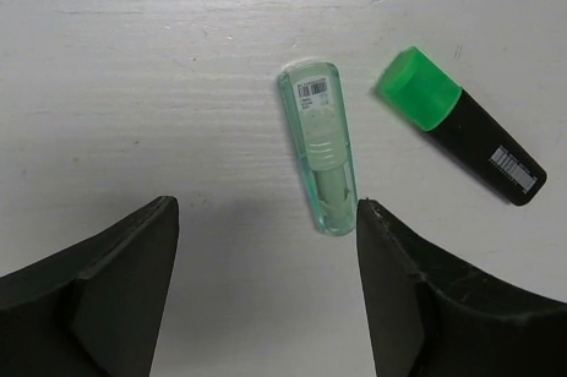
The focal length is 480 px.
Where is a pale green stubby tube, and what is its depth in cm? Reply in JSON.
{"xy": [311, 94], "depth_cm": 21.2}
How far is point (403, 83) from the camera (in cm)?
21.7
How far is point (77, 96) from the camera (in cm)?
20.8
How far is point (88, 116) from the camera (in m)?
0.211
